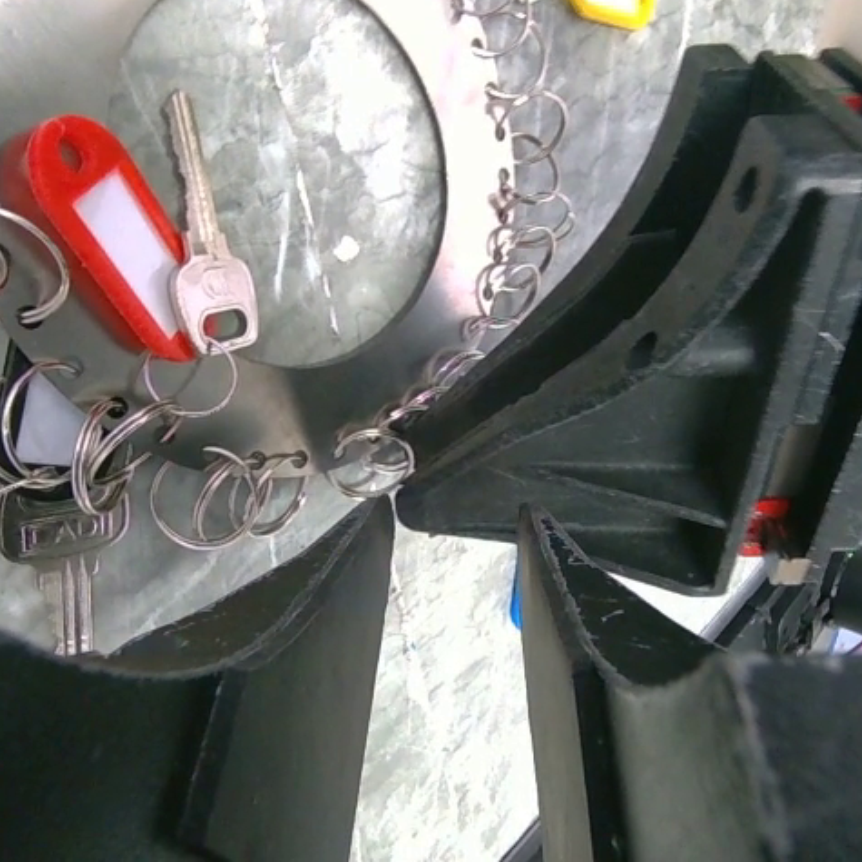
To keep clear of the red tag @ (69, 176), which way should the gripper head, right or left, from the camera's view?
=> Right.
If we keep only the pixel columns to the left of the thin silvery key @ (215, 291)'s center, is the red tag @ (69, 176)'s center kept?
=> Yes.
